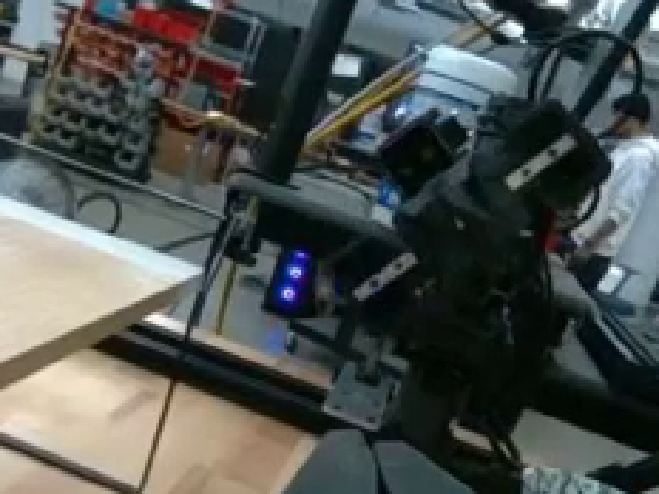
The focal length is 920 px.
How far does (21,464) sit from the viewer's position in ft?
1.894

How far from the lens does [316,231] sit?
1433 millimetres

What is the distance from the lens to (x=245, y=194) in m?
1.456

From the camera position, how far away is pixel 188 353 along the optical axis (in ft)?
3.032

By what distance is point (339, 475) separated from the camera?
9.0 cm

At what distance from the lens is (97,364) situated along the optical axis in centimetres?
83.6
